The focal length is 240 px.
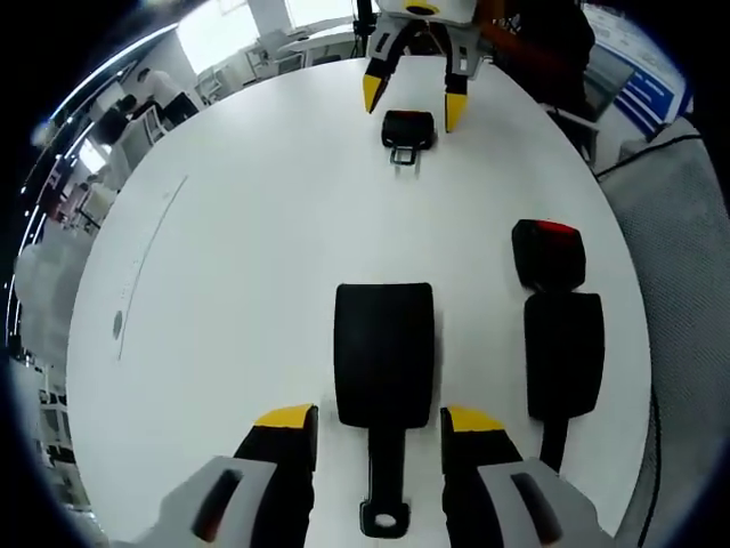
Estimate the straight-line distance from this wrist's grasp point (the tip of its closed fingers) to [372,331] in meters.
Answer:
0.039

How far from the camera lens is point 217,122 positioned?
32.2 centimetres

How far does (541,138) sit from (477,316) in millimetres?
254

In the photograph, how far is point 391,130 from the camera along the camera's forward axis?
0.190 m

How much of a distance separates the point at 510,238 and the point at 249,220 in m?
0.219

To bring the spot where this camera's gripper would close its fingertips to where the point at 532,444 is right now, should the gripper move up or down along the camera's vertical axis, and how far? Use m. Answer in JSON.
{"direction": "down", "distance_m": 0.038}

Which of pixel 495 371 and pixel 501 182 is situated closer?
pixel 495 371

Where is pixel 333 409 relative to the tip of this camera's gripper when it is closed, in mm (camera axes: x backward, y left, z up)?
(-15, 29, -12)

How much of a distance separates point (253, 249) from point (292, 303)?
0.211 ft

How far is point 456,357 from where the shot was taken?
134 millimetres

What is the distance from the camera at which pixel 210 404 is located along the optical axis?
13.6 centimetres

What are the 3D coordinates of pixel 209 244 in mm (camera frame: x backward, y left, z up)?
(-190, 161, 44)

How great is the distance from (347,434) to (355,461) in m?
0.019

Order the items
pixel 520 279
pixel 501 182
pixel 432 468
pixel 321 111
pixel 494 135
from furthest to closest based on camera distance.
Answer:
pixel 321 111 > pixel 494 135 > pixel 501 182 > pixel 520 279 > pixel 432 468

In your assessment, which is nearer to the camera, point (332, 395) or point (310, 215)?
point (332, 395)

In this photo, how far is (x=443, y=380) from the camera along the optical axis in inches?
5.11

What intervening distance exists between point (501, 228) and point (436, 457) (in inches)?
6.37

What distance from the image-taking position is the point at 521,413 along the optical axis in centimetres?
11.5

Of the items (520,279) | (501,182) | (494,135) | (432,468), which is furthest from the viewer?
(494,135)

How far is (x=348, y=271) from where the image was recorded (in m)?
0.161

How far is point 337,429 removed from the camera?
0.125 meters

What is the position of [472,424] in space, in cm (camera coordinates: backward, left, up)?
(-8.0, -3.8, -5.3)

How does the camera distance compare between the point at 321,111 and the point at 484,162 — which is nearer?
the point at 484,162

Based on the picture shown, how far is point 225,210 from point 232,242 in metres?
0.050

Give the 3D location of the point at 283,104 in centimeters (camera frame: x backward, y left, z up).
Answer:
(-28.9, 15.3, 30.4)

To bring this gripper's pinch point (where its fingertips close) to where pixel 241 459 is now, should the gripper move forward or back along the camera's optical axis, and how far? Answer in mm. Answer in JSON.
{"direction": "back", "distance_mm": 63}

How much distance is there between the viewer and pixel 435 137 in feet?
0.682
